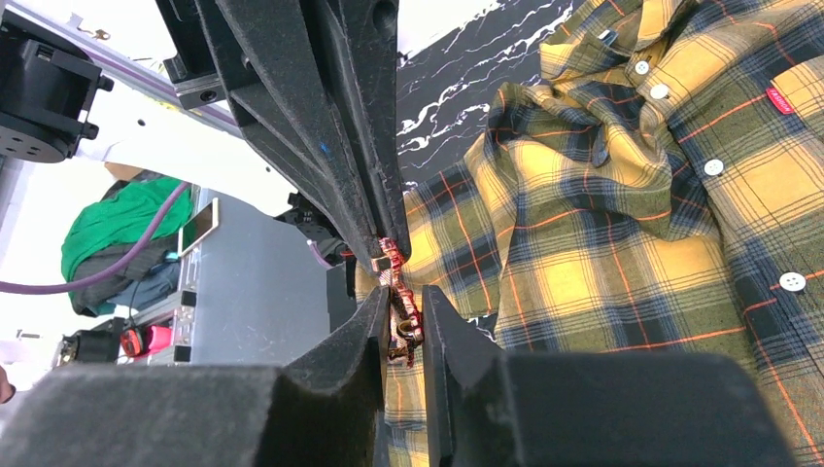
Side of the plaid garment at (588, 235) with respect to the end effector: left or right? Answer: right
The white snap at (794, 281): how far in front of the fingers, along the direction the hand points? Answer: 6.8 centimeters
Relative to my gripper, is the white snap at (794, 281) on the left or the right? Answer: right
